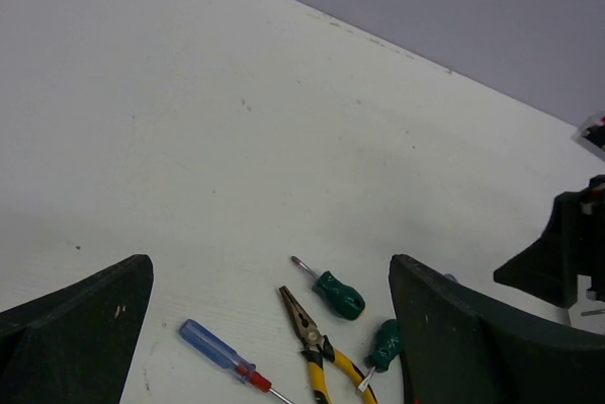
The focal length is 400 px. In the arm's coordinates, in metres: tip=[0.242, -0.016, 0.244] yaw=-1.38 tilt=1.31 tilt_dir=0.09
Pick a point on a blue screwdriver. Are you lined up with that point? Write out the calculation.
Blue screwdriver: pixel (193, 332)
Going straight down, the gripper lands at: (181, 337)
Offset right in the image ≈ 0.010 m
Offset up in the image ≈ 0.004 m
Image right, in the arm's axes = (cos(yaw), sin(yaw)) = (cos(-1.38), sin(-1.38)) = (0.190, -0.982)
Image up, in the arm's axes = (-sin(yaw), cos(yaw)) = (0.982, 0.190)
Move = offset right · image right + offset up · image up = 0.010 · (0.190, -0.982) + 0.004 · (0.982, 0.190) = (0.006, -0.009) m
Goal = tip + move = (0.242, -0.016) + (0.006, -0.009) = (0.248, -0.025) m
Length of the move = √(0.006² + (-0.009)²) = 0.011 m
Lined up (within 0.02 m)? 0.011 < 0.02, so yes
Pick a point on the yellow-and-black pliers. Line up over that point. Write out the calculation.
Yellow-and-black pliers: pixel (306, 329)
Going straight down, the gripper lands at: (181, 337)
Offset right in the image ≈ 0.126 m
Offset up in the image ≈ 0.013 m
Image right, in the arm's axes = (cos(yaw), sin(yaw)) = (cos(-1.38), sin(-1.38)) = (0.190, -0.982)
Image up, in the arm's axes = (-sin(yaw), cos(yaw)) = (0.982, 0.190)
Move = offset right · image right + offset up · image up = 0.126 · (0.190, -0.982) + 0.013 · (0.982, 0.190) = (0.037, -0.121) m
Goal = tip + move = (0.242, -0.016) + (0.037, -0.121) = (0.279, -0.137) m
Length of the move = √(0.037² + (-0.121)²) = 0.127 m
Lined up before moving (within 0.02 m)? 0.127 ≥ 0.02, so no
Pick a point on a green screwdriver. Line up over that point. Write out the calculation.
Green screwdriver: pixel (341, 297)
Going straight down, the gripper lands at: (181, 337)
Offset right in the image ≈ 0.161 m
Offset up in the image ≈ 0.047 m
Image right, in the arm's axes = (cos(yaw), sin(yaw)) = (cos(-1.38), sin(-1.38)) = (0.190, -0.982)
Image up, in the arm's axes = (-sin(yaw), cos(yaw)) = (0.982, 0.190)
Move = offset right · image right + offset up · image up = 0.161 · (0.190, -0.982) + 0.047 · (0.982, 0.190) = (0.077, -0.149) m
Goal = tip + move = (0.242, -0.016) + (0.077, -0.149) = (0.319, -0.165) m
Length of the move = √(0.077² + (-0.149)²) = 0.168 m
Lined up before moving (within 0.02 m)? 0.168 ≥ 0.02, so no
